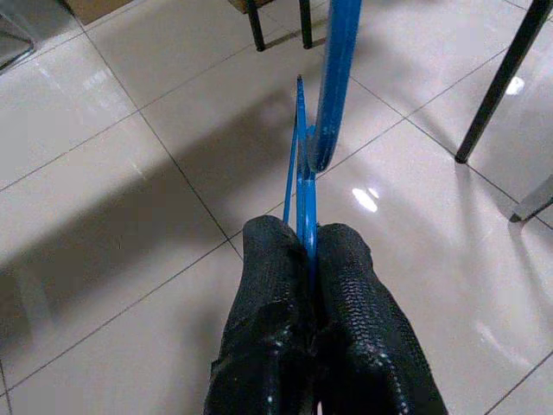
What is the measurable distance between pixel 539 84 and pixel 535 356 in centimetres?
72.9

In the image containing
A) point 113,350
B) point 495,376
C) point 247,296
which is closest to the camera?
point 247,296

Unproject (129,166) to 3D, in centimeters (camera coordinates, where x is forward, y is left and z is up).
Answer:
(98.5, 41.1, 10.6)

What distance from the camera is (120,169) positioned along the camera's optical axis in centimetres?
98.4

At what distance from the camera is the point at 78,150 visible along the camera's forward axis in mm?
1042

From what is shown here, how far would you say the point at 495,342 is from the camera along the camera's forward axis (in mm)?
656

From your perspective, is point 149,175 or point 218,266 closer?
point 218,266

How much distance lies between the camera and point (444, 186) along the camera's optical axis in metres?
0.837

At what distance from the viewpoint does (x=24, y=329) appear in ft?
2.675

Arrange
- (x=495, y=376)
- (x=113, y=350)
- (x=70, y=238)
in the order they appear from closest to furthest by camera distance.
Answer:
(x=495, y=376) < (x=113, y=350) < (x=70, y=238)

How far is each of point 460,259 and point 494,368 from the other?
212mm

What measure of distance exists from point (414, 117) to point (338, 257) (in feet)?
3.196

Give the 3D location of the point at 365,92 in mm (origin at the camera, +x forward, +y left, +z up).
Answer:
(1006, -263, 321)

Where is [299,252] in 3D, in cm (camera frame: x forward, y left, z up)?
(7.7, -0.5, -1.1)

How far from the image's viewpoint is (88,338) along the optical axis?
0.784 meters

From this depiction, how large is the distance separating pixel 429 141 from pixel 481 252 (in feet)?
1.028

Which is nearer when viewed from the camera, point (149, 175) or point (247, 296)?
point (247, 296)

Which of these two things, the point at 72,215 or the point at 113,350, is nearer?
the point at 113,350

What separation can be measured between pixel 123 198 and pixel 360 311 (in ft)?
3.172

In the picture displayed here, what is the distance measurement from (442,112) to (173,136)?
2.480 ft

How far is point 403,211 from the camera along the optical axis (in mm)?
816

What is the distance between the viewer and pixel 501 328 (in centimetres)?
66.7

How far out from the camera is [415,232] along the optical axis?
787 mm
